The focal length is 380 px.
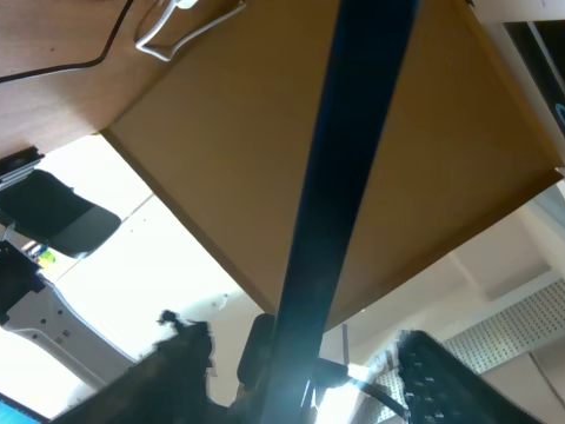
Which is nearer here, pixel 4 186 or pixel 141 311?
pixel 4 186

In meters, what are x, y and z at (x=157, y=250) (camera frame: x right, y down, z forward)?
(-0.876, 0.270, 2.771)

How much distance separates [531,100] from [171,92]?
88.8cm

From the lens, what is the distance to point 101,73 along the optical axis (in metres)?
0.57

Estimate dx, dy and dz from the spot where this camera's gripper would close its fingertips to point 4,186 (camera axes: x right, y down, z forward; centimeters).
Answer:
(-41.6, -7.1, 49.9)

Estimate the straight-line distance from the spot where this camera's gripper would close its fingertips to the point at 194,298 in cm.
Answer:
294.8

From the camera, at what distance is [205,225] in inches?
41.48

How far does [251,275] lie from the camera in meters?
1.10

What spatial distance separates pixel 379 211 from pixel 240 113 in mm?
435

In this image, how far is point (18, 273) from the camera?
502 mm

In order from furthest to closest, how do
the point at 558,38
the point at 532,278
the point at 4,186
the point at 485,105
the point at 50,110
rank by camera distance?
the point at 532,278, the point at 485,105, the point at 558,38, the point at 4,186, the point at 50,110

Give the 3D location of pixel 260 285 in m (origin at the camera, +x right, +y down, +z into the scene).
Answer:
(-0.060, 0.212, 1.111)

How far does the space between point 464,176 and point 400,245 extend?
0.816ft

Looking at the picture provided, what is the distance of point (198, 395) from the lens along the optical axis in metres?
0.09

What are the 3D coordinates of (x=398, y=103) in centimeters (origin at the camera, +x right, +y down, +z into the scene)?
(28.0, -26.2, 90.0)

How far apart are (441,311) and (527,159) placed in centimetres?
229.0

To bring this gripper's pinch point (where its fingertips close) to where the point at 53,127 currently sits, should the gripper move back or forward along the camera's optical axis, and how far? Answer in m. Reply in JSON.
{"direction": "forward", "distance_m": 0.530}

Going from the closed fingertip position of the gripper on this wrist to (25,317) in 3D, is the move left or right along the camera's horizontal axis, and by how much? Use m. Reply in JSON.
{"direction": "left", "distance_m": 0.317}

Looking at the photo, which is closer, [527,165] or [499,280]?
[527,165]

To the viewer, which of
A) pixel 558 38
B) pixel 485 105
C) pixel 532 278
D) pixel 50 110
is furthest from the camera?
pixel 532 278

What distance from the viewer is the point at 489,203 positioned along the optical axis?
0.98 meters

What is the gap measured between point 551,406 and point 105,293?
314.2cm

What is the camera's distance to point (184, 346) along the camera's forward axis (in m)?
0.08

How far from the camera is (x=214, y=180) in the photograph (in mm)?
1006

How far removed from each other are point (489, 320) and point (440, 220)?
233.5cm

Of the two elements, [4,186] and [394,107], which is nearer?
[4,186]

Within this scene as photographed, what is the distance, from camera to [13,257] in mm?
508
